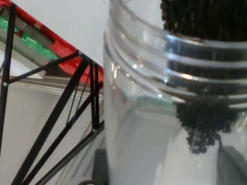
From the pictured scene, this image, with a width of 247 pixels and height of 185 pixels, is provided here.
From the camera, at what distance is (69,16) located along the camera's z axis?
2.181 ft

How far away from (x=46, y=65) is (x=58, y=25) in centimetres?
25.4

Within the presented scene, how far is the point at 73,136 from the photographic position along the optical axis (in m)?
1.425

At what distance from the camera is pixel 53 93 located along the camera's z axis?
5.991 feet

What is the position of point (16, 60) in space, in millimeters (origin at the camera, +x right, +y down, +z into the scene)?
(-351, -107, 1295)

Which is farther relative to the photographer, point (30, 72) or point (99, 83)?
point (99, 83)

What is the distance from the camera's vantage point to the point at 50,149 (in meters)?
1.061

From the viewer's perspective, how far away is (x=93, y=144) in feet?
3.940

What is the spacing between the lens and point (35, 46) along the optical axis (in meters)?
1.228

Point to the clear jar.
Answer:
(171,125)

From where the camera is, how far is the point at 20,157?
6.068ft

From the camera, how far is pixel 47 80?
5.848 ft

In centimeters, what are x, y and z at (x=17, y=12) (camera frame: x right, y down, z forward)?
(-26.3, -20.0, 98.7)

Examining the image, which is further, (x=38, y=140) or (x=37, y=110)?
(x=37, y=110)

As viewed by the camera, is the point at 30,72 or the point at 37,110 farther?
the point at 37,110

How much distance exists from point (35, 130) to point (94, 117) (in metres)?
1.028

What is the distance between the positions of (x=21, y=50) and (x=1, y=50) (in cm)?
6.4

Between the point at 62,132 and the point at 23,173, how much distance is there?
8.00 inches

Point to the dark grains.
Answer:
[224, 5]
